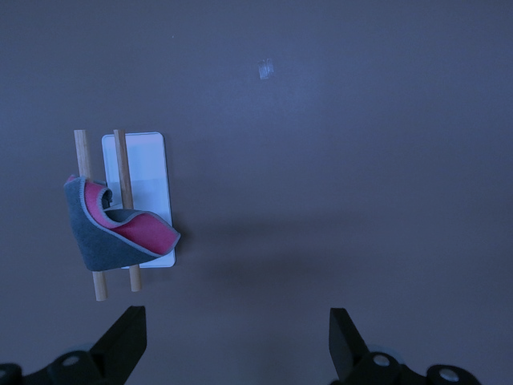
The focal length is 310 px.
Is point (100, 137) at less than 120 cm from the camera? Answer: Yes.
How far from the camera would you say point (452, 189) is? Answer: About 52.9 cm.
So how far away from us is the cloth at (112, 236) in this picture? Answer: About 40.3 cm.
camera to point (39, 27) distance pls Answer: About 51.0 cm.
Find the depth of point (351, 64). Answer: About 50.3 cm.
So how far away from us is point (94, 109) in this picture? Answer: About 52.7 cm.
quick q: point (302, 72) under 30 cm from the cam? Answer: No.
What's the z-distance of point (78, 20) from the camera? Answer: About 50.6 cm.
